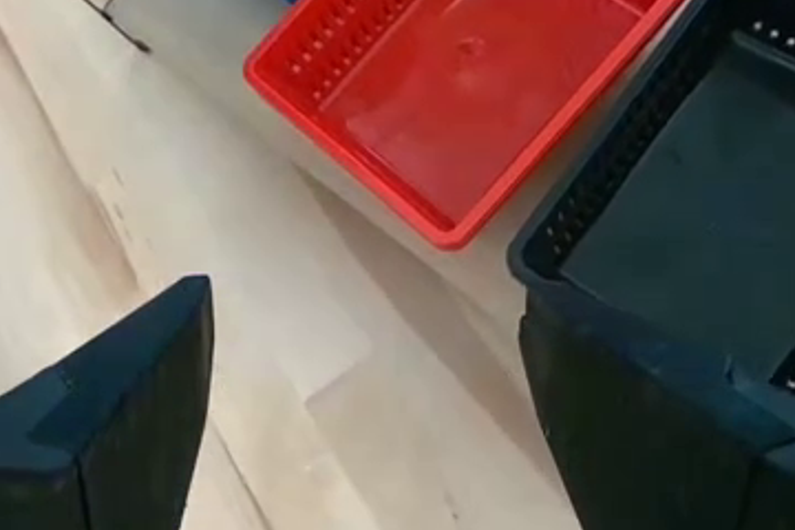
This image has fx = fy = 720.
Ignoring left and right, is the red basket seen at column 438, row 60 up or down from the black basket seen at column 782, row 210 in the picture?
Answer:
up
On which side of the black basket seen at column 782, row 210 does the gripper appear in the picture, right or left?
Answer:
left
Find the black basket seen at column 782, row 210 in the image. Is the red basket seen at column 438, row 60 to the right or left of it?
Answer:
left
